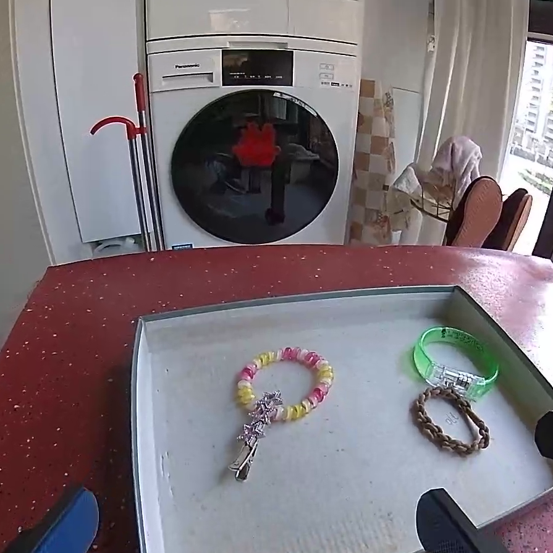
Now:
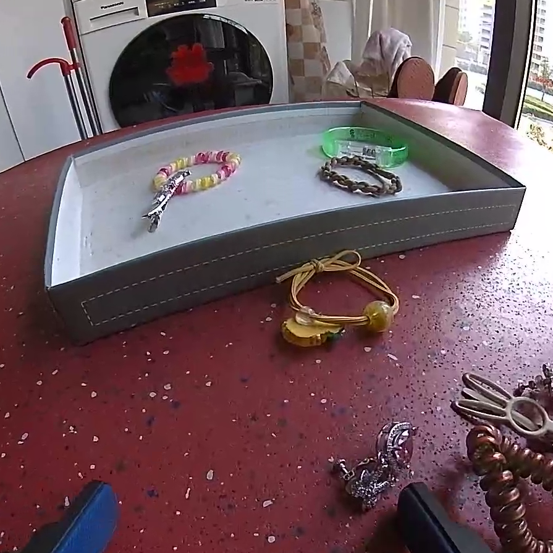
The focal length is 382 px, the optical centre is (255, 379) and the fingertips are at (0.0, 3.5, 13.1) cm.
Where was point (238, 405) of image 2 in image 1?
out of view
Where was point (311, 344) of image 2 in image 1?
out of view
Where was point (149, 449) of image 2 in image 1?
out of view
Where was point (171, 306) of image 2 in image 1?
out of view
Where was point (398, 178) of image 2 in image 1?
[486, 425]
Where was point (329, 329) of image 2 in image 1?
out of view
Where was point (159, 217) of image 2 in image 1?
[249, 466]
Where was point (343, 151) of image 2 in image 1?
[437, 376]
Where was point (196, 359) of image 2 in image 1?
out of view
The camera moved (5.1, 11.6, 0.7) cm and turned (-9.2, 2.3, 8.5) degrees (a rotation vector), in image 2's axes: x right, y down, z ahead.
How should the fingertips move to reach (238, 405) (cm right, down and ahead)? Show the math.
Same point in image 1: out of view, so can't triangulate
Estimated depth ≈ 14.5 cm
Right of the camera = (x − centre x) × depth ÷ focal length = (238 − 255) × 14.5 ÷ 382 = -0.6 cm
Down from the camera = (y − centre y) × depth ÷ focal length = (405 − 379) × 14.5 ÷ 382 = 1.0 cm
Offset = (right, down, depth) − fingertips = (-0.6, 1.0, 14.5) − (0.0, 3.5, 13.1) = (-0.6, -2.5, 1.4) cm
Would closing now pinch that exact spot? no
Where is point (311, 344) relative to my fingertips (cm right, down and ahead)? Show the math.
Same point in image 1: out of view, so can't triangulate
Estimated depth ≈ 15.4 cm
Right of the camera = (x − centre x) × depth ÷ focal length = (311 − 255) × 15.4 ÷ 382 = 2.3 cm
Down from the camera = (y − centre y) × depth ÷ focal length = (344 − 379) × 15.4 ÷ 382 = -1.4 cm
Offset = (right, down, depth) − fingertips = (2.3, -1.4, 15.4) − (0.0, 3.5, 13.1) = (2.3, -4.9, 2.3) cm
Would closing now pinch that exact spot? no
